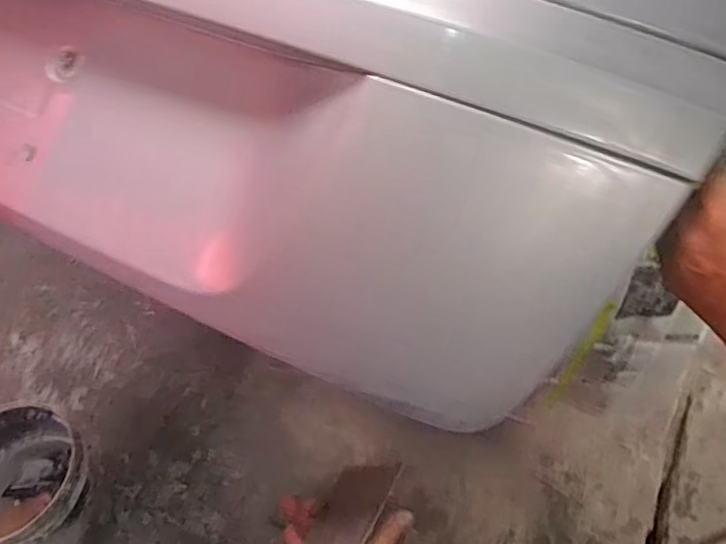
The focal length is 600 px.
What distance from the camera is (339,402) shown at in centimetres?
165.2

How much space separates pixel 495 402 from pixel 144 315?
1.489 metres

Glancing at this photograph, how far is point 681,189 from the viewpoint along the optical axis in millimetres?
369

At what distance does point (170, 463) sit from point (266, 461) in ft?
0.781

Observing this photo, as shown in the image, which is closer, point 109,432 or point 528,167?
point 528,167

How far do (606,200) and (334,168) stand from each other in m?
0.174

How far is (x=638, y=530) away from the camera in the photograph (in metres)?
1.510

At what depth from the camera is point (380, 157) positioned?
1.325 ft

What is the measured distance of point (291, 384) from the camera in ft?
5.542

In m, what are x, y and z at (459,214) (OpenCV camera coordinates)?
(0.064, -0.039, 0.402)

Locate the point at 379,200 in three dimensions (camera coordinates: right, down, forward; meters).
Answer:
(0.011, -0.050, 0.415)

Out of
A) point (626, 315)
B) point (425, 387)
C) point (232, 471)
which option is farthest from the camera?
point (232, 471)

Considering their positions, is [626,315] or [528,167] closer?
[528,167]

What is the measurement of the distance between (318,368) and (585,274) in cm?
19.4

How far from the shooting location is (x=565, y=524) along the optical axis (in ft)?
4.919

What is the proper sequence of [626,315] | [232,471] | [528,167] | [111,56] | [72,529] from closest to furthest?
[528,167]
[111,56]
[626,315]
[72,529]
[232,471]

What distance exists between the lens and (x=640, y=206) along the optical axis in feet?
1.224

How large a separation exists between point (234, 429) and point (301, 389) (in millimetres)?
209

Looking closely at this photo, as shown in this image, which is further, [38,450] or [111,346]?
[111,346]

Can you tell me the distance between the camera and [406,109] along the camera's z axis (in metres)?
0.388

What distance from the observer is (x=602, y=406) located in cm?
126.3

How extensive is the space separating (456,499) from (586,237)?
1256mm

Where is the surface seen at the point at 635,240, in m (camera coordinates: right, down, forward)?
(0.168, -0.020, 0.383)
